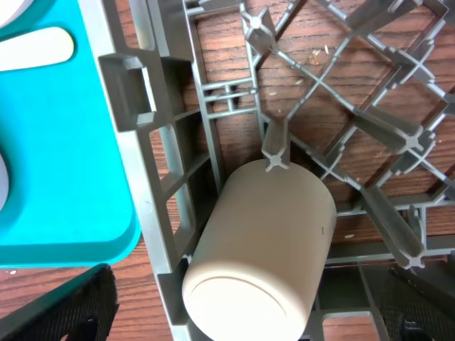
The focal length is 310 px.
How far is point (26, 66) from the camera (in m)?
0.21
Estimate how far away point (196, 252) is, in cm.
14.6
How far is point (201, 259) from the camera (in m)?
0.14
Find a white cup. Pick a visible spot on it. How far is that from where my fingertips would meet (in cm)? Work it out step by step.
Where the fingertips would meet: at (246, 282), depth ≈ 9.5 cm
White cup: at (253, 275), depth ≈ 12.3 cm
Ahead = object depth − fingertip depth = 12.3 − 9.5 = 2.8 cm
Right of the fingertips ≈ 0.3 cm
Down from the fingertips ≈ 0.8 cm
Distance = √(ahead² + right² + down²) = √(2.8² + 0.3² + 0.8²) = 2.9 cm
